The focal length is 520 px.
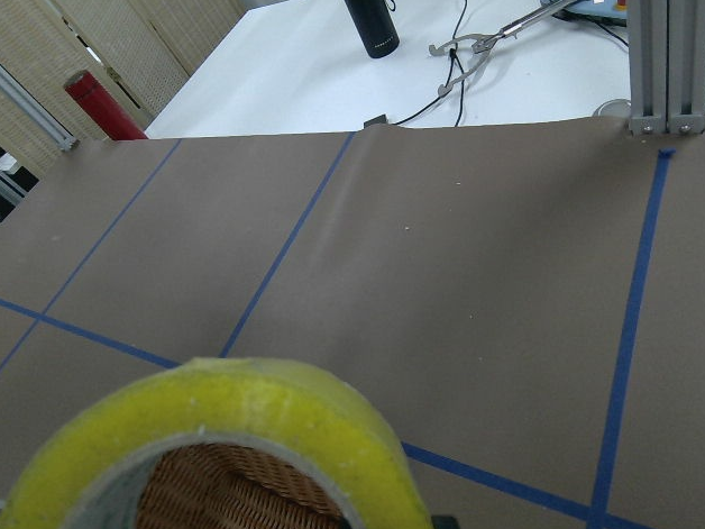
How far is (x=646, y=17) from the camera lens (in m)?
0.436

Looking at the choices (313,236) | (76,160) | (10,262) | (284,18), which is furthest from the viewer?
(284,18)

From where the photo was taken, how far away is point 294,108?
3.524 ft

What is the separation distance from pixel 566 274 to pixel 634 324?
7.4 cm

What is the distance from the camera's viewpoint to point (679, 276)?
42.7cm

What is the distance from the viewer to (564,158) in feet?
1.823

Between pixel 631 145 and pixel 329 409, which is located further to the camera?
pixel 631 145

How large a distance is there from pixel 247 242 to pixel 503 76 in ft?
1.632

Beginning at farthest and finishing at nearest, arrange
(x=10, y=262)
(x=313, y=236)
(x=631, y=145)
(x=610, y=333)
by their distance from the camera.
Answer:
1. (x=10, y=262)
2. (x=313, y=236)
3. (x=631, y=145)
4. (x=610, y=333)

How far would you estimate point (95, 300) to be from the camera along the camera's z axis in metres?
0.773

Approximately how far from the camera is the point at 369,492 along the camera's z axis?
0.109 meters

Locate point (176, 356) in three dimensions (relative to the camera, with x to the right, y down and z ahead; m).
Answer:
(-0.211, 0.111, 0.624)

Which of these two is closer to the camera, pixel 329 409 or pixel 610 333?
pixel 329 409

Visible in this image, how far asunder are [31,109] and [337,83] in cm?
66.6

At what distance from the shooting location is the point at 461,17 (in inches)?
39.63

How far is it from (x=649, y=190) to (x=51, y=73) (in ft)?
5.205

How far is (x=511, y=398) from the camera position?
426mm

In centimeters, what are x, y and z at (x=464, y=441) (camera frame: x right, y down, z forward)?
(9.1, 14.4, 42.0)

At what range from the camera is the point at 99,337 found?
71.4 cm

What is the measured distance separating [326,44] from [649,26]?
0.868 meters

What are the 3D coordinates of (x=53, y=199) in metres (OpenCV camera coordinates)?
(-0.618, -0.135, 1.067)

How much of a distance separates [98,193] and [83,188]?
0.223 feet

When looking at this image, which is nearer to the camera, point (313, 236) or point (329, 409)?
point (329, 409)
